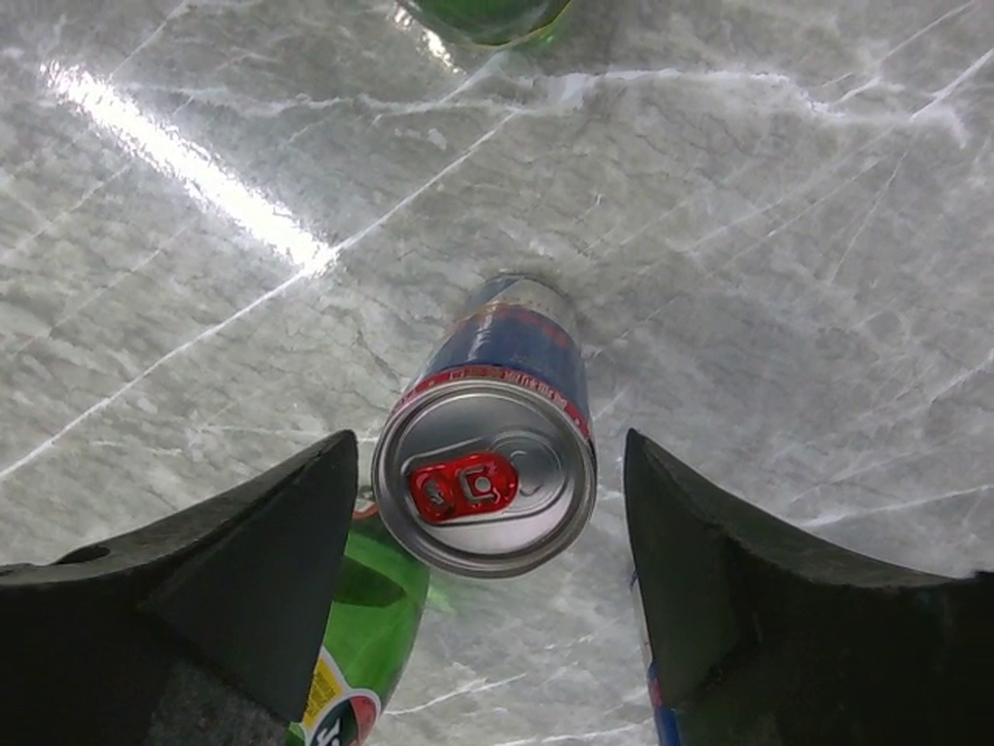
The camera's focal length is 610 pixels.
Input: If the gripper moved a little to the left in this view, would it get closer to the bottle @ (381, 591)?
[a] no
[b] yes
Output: [b] yes
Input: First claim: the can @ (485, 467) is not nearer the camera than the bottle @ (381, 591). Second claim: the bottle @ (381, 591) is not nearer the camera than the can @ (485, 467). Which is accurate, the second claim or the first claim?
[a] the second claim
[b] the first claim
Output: [a] the second claim
